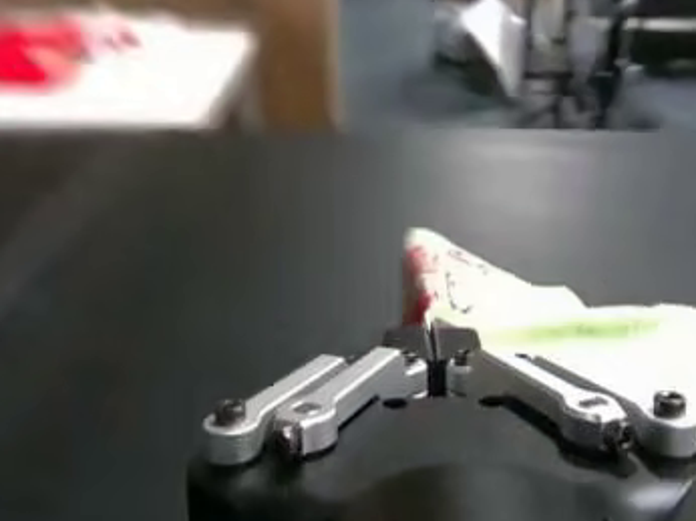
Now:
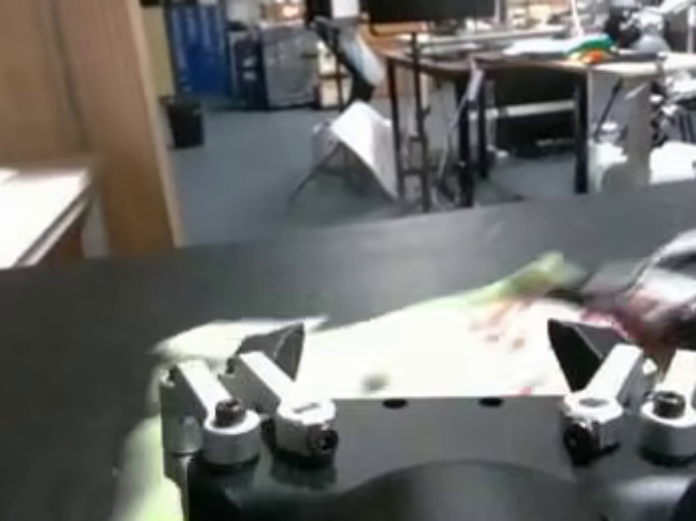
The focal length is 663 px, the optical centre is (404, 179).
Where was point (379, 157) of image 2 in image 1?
[504, 55]
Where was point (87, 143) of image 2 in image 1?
[246, 0]
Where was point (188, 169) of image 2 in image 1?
hidden
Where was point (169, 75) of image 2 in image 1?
out of view
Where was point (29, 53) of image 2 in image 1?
out of view
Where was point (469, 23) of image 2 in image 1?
out of view
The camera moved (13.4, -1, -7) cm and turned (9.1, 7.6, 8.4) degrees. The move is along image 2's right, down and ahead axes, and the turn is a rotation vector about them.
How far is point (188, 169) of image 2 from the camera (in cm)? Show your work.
In image 1: hidden, so can't triangulate
Depth ≈ 438.8 cm
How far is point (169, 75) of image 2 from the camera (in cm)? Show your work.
In image 1: out of view, so can't triangulate
Depth ≈ 752.1 cm
